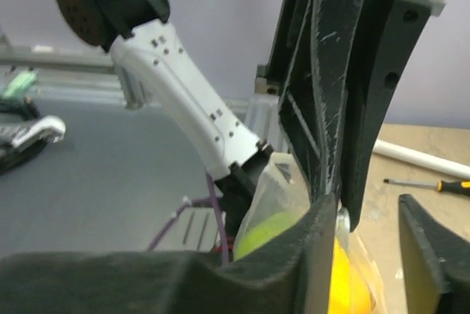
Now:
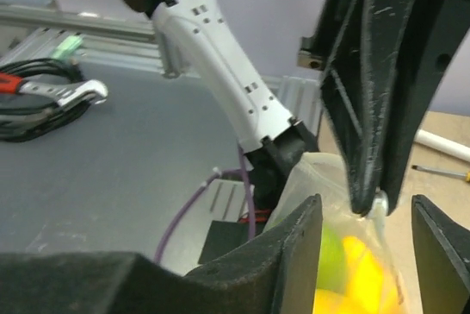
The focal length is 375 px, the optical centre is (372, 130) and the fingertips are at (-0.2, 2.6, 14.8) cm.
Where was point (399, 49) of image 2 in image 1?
[347, 71]
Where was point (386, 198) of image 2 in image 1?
[347, 215]
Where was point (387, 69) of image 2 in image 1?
[339, 91]
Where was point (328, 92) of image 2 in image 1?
[286, 117]
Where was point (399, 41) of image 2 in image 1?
[347, 64]
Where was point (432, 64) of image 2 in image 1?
[381, 83]
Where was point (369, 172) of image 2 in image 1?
[328, 190]
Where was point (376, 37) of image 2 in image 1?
[324, 62]
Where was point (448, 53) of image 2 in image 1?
[395, 71]
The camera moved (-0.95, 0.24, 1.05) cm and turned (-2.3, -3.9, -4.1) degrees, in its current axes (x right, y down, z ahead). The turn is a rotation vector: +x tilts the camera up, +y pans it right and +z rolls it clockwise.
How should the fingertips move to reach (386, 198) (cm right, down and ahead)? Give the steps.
In image 1: (347, 215)
Lens distortion: small
Corrected for the turn = (347, 215) rotated by (2.3, 3.9, 4.1) degrees = (367, 198)
Parallax in x = 367 - 386 = -19 px
Pixels from centre = 367 - 372 = -5 px
Depth = (focal length * move right - pixels from centre * move ahead) / parallax = (375 * (-0.95) - (-5) * 1.05) / (-19) = (-356.25 - (-5.25)) / (-19) = -351 / (-19) = 18.5 cm
Right of the camera = (x - centre x) * depth / focal length = (386 - 372) * 18.5 / 375 = 0.7 cm
Down from the camera = (y - centre y) * depth / focal length = (198 - 130) * 18.5 / 375 = 3.4 cm
Offset = (right, down, depth) - fingertips = (0.7, 3.4, 18.5) - (-0.2, 2.6, 14.8) = (0.9, 0.8, 3.7) cm
Between the fingers? no
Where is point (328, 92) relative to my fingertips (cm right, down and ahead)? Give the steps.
In image 1: (286, 117)
Lens distortion: small
Corrected for the turn = (286, 117) rotated by (2.3, 3.9, 4.1) degrees = (314, 97)
Parallax in x = 314 - 328 = -14 px
Pixels from centre = 314 - 372 = -58 px
Depth = (focal length * move right - pixels from centre * move ahead) / parallax = (375 * (-0.95) - (-58) * 1.05) / (-14) = (-356.25 - (-60.9)) / (-14) = -295.35 / (-14) = 21.1 cm
Right of the camera = (x - centre x) * depth / focal length = (328 - 372) * 21.1 / 375 = -2.5 cm
Down from the camera = (y - centre y) * depth / focal length = (92 - 130) * 21.1 / 375 = -2.1 cm
Offset = (right, down, depth) - fingertips = (-2.5, -2.1, 21.1) - (-0.2, 2.6, 14.8) = (-2.3, -4.7, 6.3) cm
Between the fingers? no
